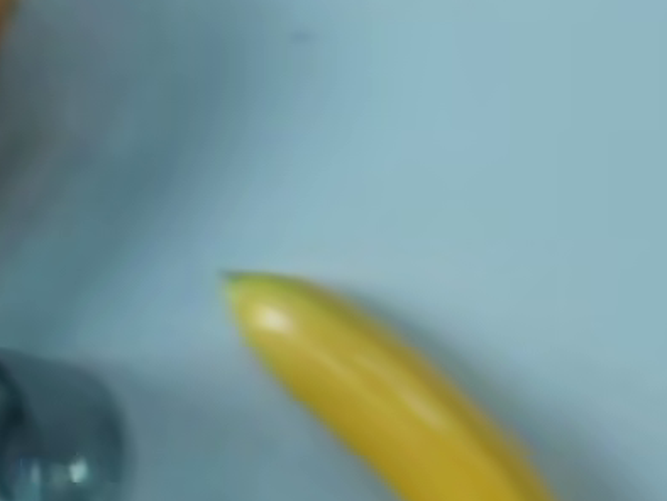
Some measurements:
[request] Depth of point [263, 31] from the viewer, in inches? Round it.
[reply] It's 15 inches away.
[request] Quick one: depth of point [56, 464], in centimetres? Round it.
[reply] I'd say 27 centimetres.
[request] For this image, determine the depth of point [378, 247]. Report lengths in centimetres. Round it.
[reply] Its depth is about 36 centimetres.
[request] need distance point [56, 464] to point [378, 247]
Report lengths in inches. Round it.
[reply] It's about 5 inches.
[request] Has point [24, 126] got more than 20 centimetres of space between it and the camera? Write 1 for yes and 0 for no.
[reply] 1
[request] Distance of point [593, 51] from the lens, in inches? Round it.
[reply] Depth: 14 inches.
